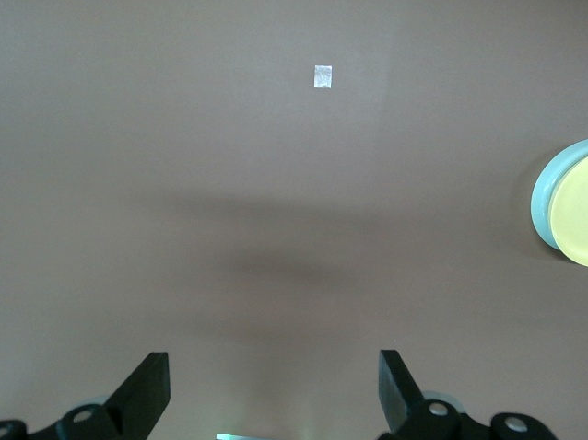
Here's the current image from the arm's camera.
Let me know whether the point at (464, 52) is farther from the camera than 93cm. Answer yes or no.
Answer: no
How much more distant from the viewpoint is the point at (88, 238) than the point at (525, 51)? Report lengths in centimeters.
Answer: 7.7cm
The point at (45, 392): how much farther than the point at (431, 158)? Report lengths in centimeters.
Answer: 11.3cm
